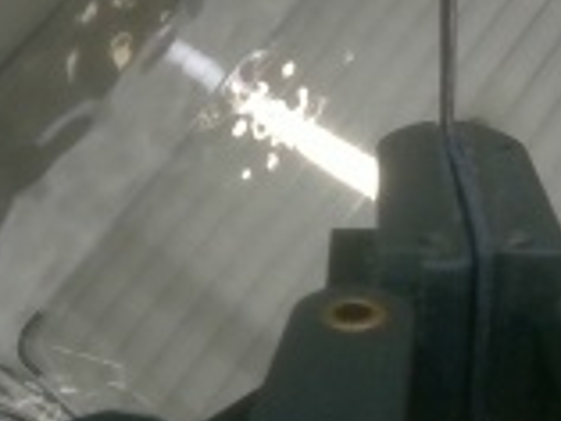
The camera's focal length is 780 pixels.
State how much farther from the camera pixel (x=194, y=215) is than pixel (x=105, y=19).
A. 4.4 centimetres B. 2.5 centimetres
A
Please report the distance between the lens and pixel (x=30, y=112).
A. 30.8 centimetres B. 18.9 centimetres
B
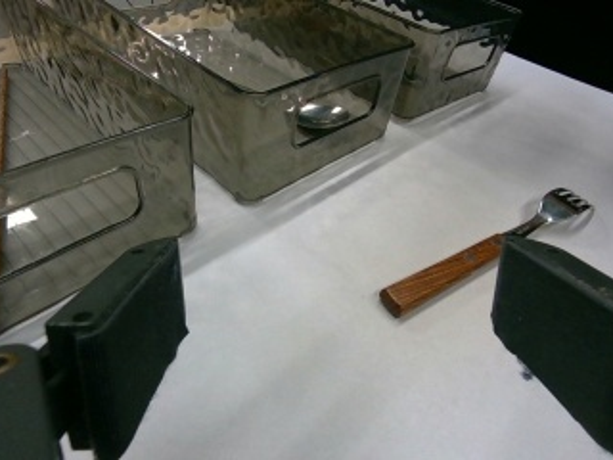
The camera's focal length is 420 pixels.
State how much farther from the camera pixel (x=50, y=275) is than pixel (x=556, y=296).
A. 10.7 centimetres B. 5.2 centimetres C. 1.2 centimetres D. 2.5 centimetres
A
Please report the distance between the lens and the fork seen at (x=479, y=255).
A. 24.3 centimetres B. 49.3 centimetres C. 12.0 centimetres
A
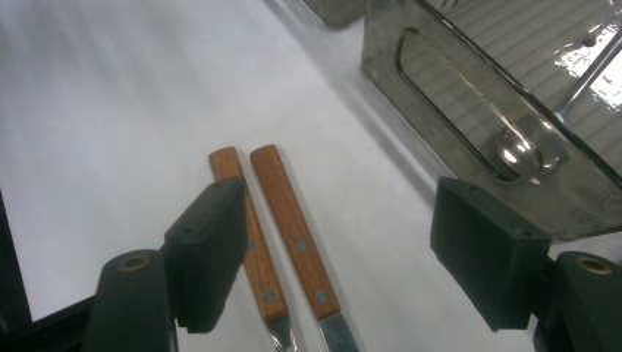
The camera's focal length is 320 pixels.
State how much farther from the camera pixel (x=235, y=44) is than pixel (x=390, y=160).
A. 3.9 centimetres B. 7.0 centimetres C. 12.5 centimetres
A
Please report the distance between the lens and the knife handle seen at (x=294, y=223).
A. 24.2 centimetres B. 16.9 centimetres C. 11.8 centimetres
B
